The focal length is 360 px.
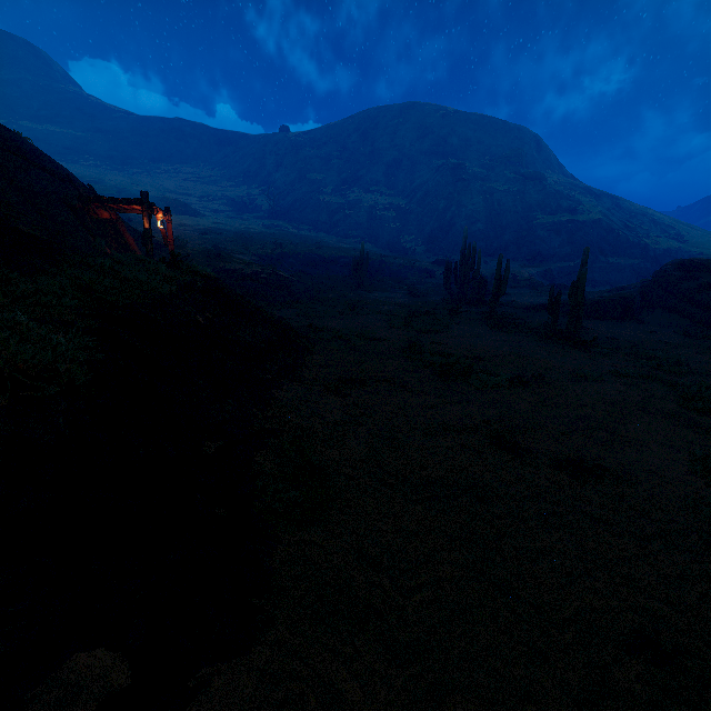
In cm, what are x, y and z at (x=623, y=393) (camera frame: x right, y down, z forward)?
(699, 100, 926)

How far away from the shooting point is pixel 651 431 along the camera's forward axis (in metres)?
7.21

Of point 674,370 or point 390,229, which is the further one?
point 390,229

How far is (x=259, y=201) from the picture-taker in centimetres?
7706

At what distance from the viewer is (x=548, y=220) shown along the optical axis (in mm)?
54250

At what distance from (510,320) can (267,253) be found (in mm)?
24285

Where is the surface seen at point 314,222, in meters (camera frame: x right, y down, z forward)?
(-7.67, -25.11, 67.25)

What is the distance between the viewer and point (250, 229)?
54.2 meters

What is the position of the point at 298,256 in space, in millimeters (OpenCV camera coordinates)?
(-6045, -10506, 37562)

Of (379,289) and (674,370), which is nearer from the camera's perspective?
(674,370)

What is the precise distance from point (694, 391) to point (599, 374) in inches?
82.2

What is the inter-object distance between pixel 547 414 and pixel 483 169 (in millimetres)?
78166

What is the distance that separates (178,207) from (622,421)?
6628 cm

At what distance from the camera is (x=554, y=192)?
61.8 meters

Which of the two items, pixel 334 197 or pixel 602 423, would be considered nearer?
pixel 602 423

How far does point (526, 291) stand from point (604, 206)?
4553 centimetres

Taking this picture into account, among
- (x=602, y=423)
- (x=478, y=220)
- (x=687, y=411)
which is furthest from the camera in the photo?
(x=478, y=220)

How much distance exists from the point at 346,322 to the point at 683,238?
238 feet

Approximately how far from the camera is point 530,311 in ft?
76.2

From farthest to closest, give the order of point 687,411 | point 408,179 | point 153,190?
point 408,179, point 153,190, point 687,411

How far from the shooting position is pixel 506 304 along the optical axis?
25.5 metres

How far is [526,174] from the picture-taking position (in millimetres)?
65750

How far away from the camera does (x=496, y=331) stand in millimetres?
16828
